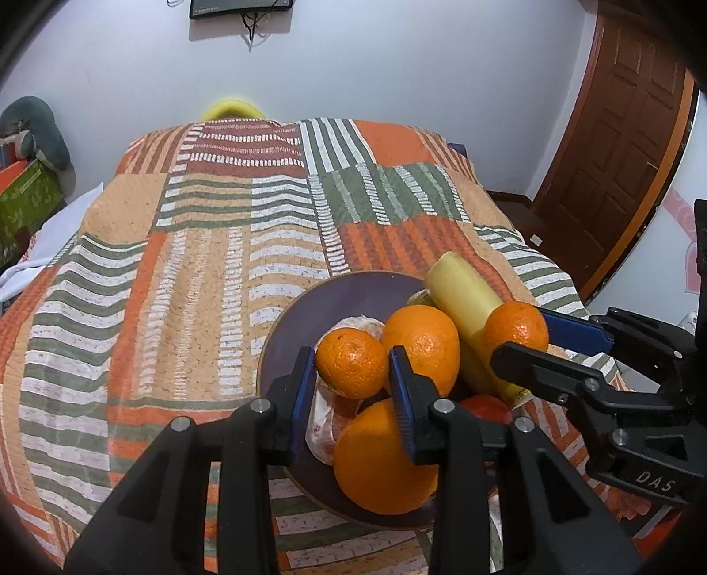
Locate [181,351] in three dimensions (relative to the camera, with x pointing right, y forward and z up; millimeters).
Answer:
(-125, 163, -48)

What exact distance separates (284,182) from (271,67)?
0.93 metres

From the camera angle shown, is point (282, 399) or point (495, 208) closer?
point (282, 399)

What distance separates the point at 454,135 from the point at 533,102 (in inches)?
27.25

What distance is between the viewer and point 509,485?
4.9 cm

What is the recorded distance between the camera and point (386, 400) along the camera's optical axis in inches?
4.49

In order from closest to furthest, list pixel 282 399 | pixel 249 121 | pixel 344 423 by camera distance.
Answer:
pixel 282 399, pixel 344 423, pixel 249 121

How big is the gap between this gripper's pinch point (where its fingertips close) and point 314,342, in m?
0.05

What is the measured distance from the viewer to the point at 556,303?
0.27 metres

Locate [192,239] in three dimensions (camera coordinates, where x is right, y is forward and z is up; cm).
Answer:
(-16.8, 24.3, 4.7)

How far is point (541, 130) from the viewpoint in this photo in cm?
135.5

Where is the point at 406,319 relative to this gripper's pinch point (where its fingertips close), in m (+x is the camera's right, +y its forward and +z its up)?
(0.029, 0.019, 0.016)

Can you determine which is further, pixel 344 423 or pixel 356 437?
pixel 344 423

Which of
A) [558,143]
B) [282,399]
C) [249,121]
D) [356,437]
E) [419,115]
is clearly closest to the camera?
[282,399]

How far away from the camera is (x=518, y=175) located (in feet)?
5.42

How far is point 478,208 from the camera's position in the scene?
391 millimetres

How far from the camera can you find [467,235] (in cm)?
33.1

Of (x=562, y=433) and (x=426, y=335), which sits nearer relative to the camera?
(x=426, y=335)

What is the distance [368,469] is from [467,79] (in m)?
1.59

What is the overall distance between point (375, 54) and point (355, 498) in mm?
1349

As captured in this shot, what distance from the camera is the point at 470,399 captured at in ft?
0.46

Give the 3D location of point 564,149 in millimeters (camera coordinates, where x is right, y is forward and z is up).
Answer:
(1510, 1330, 977)

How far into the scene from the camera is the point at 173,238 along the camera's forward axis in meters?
0.24

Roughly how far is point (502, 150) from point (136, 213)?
1.90 m

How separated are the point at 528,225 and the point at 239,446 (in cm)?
206.1

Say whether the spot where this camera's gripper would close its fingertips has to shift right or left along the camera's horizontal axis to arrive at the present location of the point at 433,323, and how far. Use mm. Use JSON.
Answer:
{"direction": "right", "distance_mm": 44}

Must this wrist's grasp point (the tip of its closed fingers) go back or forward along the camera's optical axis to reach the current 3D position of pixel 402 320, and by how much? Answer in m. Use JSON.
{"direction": "forward", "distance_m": 0.019}
